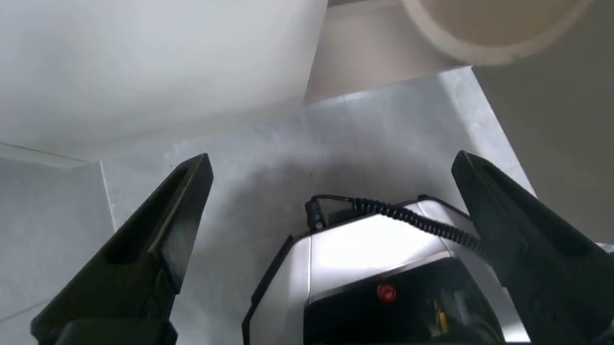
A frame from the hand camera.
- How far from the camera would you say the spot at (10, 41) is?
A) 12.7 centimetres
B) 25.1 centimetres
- B) 25.1 centimetres
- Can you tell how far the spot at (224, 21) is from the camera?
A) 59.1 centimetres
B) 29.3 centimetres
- B) 29.3 centimetres
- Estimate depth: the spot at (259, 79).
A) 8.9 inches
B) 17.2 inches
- B) 17.2 inches
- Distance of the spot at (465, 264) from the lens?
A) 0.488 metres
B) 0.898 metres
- A) 0.488 metres
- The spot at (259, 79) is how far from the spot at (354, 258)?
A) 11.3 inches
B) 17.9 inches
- A) 11.3 inches
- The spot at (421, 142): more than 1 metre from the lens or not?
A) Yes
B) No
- B) No
